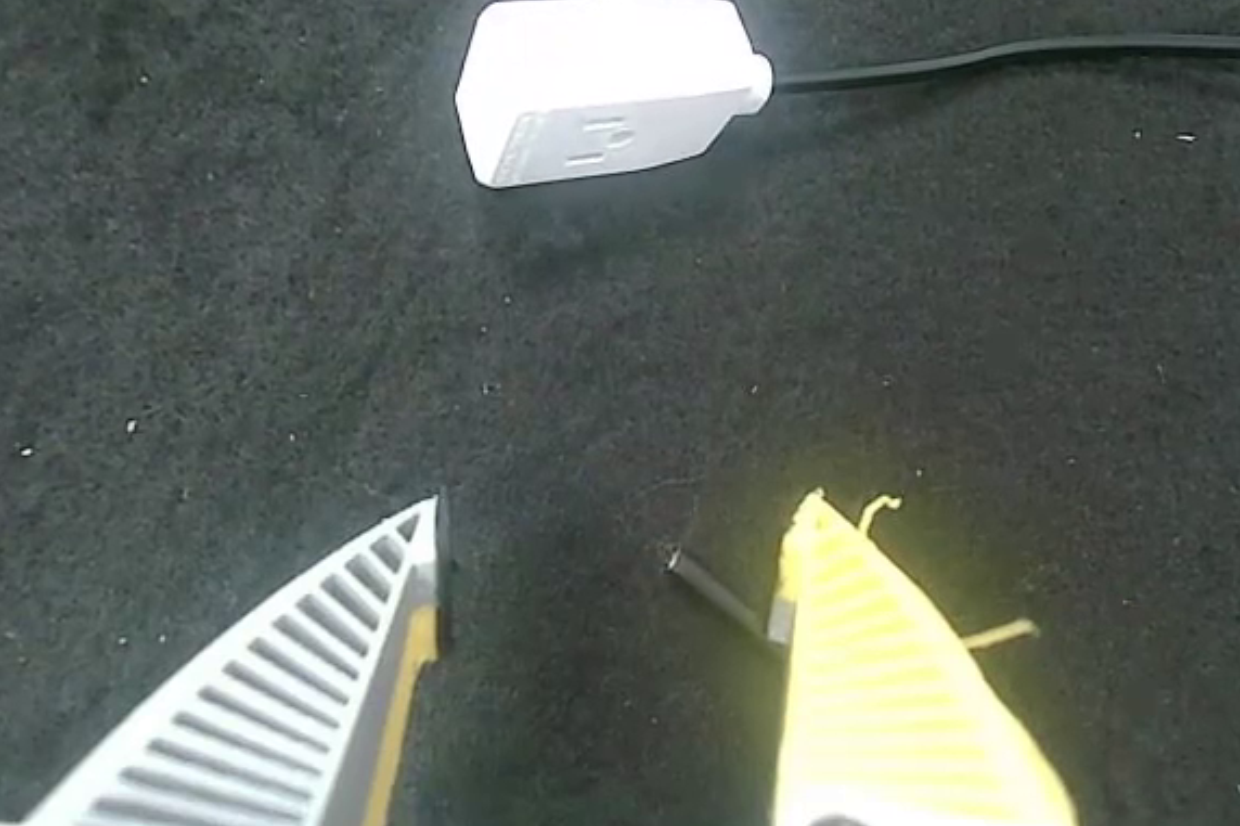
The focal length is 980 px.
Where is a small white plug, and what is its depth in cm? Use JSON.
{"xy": [579, 87], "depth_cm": 17.0}
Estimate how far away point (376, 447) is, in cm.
17.7
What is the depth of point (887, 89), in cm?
22.2
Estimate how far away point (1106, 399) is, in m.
0.206
